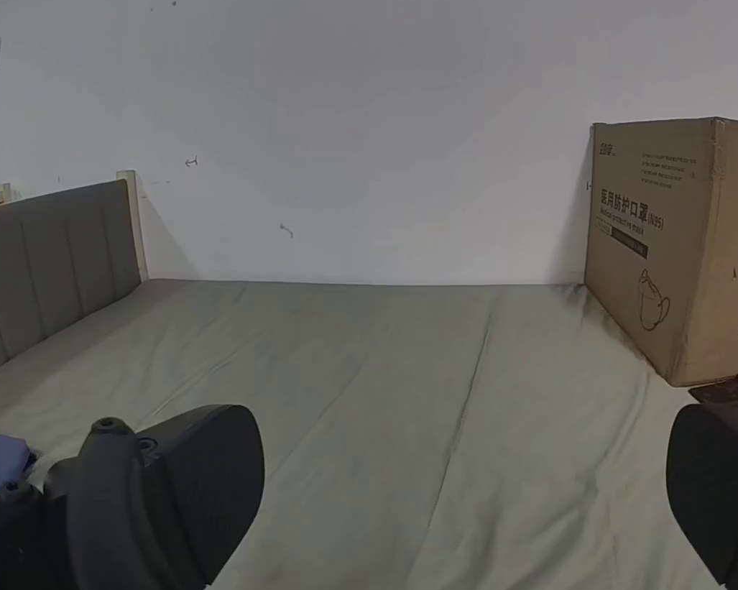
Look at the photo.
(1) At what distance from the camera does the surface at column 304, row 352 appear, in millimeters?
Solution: 865
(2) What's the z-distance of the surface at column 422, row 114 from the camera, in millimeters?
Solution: 1052
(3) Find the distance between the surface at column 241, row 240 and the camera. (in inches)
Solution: 50.6
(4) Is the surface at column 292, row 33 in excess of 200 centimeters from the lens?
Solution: No
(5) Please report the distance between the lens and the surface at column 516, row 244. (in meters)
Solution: 1.139
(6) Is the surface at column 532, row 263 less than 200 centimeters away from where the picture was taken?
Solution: Yes
